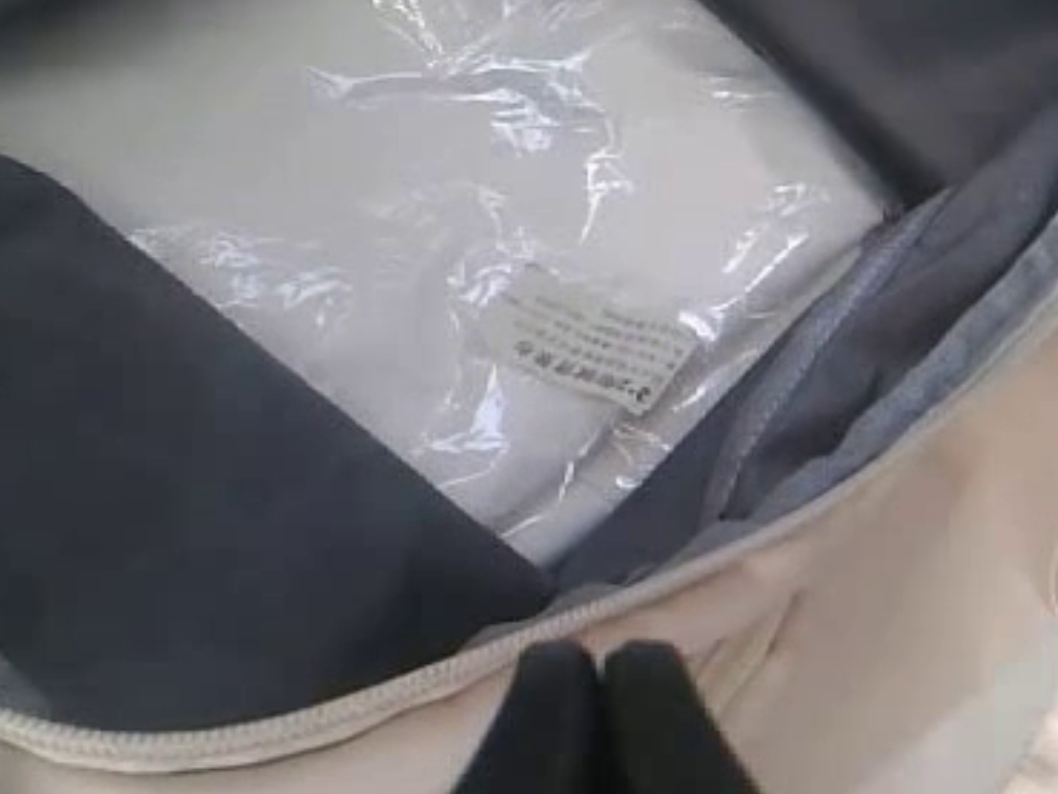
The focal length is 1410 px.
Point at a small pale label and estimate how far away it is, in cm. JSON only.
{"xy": [586, 345], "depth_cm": 33.5}
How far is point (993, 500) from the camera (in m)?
0.363
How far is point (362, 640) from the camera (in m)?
0.244
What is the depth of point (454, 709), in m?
0.201
